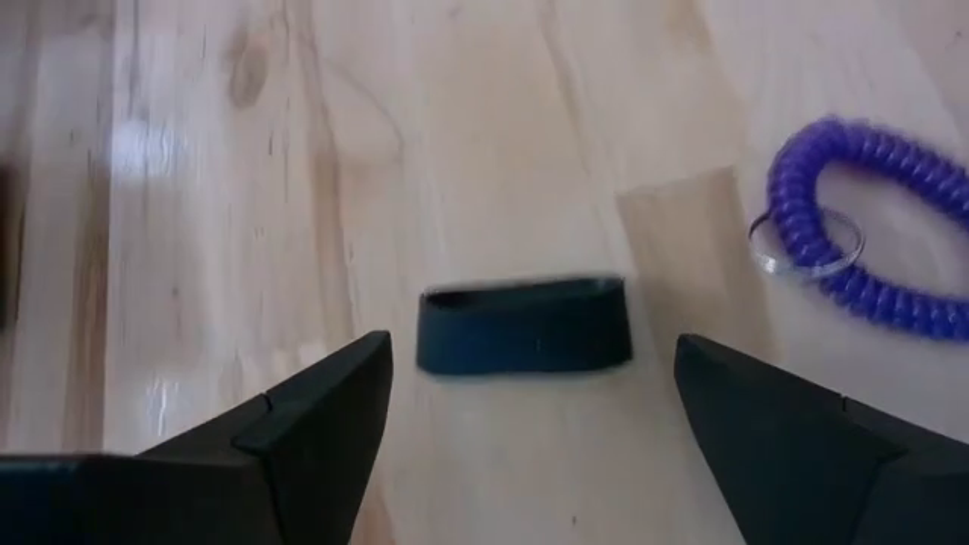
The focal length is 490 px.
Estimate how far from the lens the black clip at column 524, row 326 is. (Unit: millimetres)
about 116 millimetres
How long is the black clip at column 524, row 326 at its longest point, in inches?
about 2.1 inches
